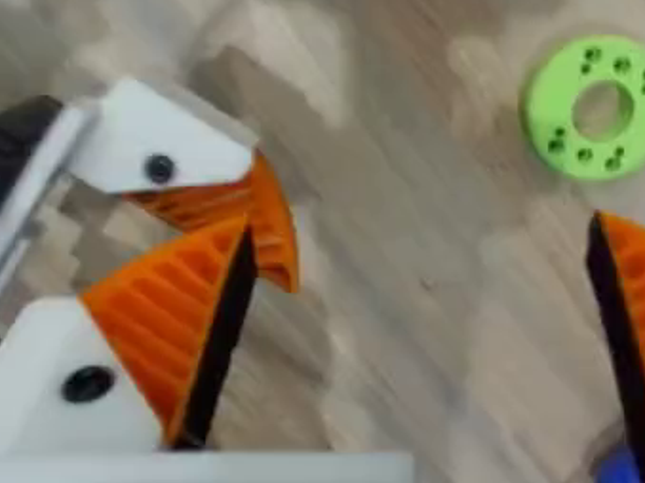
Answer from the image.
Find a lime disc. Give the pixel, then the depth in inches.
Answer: [598, 107], 16.1 in
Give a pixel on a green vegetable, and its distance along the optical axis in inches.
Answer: can't see any green vegetable
